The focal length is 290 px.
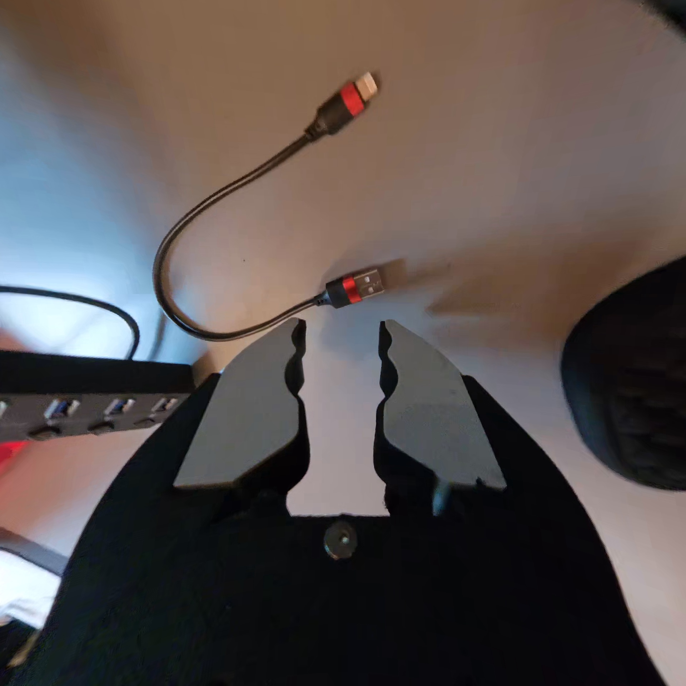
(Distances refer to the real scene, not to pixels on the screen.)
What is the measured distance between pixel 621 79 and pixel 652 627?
37.3cm

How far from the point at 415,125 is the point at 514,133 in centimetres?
4.0

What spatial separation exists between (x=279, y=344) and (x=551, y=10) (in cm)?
15.5

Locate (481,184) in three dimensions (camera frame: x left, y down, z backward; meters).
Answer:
(-0.061, -0.070, -0.127)

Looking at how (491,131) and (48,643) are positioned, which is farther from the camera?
(491,131)

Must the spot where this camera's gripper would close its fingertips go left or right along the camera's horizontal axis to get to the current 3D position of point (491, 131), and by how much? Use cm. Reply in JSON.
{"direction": "right", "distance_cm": 6.2}

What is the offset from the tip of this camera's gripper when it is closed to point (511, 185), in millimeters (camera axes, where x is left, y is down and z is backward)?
(-74, -59, 19)

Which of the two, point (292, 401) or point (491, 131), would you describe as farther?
point (491, 131)

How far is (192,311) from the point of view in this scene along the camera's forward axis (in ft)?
0.563

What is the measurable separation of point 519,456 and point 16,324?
0.291 m

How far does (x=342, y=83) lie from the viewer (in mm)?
119

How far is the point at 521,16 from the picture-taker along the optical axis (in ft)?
0.344

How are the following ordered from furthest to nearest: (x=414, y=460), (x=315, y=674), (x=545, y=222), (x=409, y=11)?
1. (x=545, y=222)
2. (x=409, y=11)
3. (x=414, y=460)
4. (x=315, y=674)

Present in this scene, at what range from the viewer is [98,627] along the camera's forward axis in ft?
0.133

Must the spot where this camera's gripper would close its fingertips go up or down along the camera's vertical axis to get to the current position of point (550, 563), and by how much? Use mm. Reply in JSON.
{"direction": "down", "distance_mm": 48}

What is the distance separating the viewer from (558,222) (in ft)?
0.422

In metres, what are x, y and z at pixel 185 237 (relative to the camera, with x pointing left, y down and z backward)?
(0.084, -0.056, -0.154)

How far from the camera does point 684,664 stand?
0.788 feet

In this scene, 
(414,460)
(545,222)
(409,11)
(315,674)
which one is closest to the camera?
(315,674)

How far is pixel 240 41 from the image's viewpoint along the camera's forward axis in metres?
0.118

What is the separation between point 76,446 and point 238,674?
28.8cm

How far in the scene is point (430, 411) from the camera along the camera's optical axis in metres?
0.080

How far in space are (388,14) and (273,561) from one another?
0.175 m

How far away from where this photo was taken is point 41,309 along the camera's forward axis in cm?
18.5

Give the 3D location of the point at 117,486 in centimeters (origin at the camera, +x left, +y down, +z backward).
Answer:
(4.8, 3.1, -6.1)

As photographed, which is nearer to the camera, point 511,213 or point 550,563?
point 550,563

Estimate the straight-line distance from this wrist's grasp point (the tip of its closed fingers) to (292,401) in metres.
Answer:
0.068
